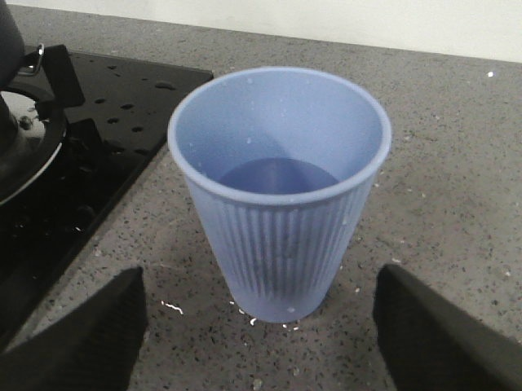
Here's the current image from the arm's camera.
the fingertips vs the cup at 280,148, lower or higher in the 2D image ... lower
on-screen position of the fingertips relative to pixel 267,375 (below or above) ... above
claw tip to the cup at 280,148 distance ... 0.10 meters
